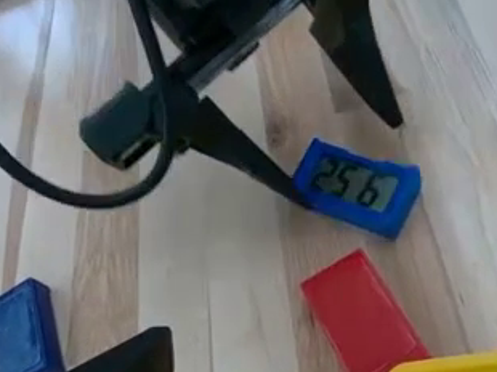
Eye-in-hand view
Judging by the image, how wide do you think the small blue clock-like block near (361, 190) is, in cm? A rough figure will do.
3 cm, roughly.
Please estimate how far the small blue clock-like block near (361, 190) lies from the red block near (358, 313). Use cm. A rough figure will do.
I'd say 7 cm.
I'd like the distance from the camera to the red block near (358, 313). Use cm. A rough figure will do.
Close to 23 cm.
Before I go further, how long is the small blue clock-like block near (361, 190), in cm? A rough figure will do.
close to 6 cm
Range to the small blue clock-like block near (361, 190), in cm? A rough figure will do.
I'd say 26 cm.
